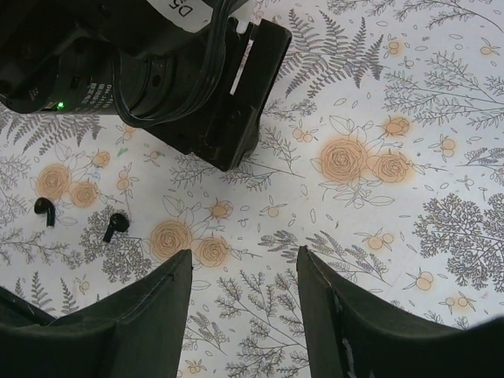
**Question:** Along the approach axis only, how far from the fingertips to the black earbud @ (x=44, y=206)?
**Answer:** 14.0 cm

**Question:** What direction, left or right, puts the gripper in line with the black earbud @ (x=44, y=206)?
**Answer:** Left

